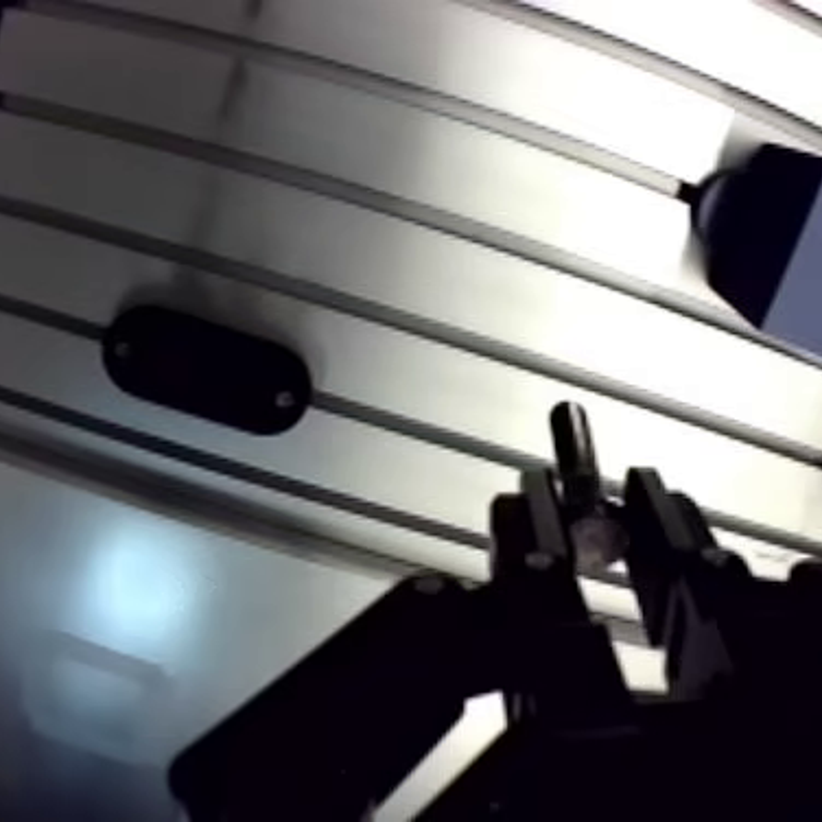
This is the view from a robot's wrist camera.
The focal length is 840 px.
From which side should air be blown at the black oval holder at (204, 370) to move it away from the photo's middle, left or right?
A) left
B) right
B
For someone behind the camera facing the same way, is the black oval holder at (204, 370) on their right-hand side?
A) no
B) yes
A
